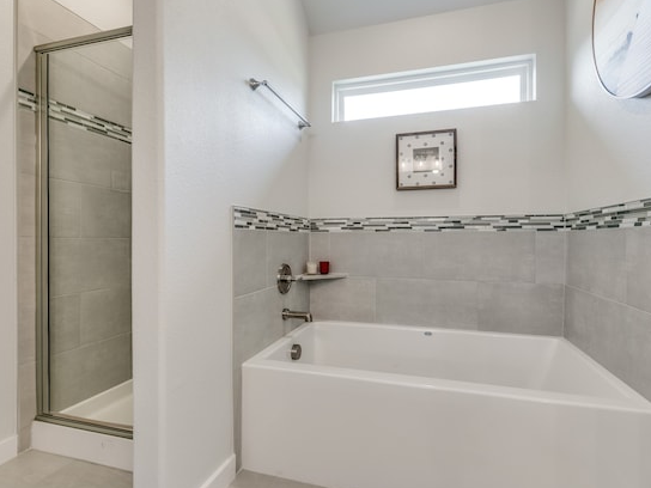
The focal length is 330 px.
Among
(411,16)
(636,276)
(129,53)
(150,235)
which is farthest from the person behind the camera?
(411,16)

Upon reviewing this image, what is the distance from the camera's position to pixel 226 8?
55.1 inches

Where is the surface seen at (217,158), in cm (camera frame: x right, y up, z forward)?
(-44, 35, 133)

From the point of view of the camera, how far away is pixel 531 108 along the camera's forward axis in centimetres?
204

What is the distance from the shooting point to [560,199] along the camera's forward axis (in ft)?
6.52

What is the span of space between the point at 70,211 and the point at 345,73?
1927 mm

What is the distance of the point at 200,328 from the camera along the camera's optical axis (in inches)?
48.0

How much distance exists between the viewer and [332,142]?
237cm

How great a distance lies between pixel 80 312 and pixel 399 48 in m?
2.55

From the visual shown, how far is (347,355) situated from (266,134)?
4.89 feet

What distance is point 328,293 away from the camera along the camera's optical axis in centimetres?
236

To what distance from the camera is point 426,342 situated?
211 centimetres

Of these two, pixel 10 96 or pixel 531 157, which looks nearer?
pixel 10 96

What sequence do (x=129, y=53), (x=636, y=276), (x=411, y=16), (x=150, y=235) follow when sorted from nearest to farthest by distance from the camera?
(x=150, y=235) → (x=636, y=276) → (x=129, y=53) → (x=411, y=16)

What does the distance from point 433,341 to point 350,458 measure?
3.22 feet

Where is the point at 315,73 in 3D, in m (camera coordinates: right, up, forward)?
(-0.08, 1.25, 2.39)

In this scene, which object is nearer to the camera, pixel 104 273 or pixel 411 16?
pixel 104 273

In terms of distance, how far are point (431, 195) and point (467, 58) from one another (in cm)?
91

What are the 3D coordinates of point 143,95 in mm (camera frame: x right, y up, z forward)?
(-591, 482, 1051)

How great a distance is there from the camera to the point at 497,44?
6.87 ft

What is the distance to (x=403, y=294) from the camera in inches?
87.8

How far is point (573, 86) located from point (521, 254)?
0.97 m

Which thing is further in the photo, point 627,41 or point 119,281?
point 119,281
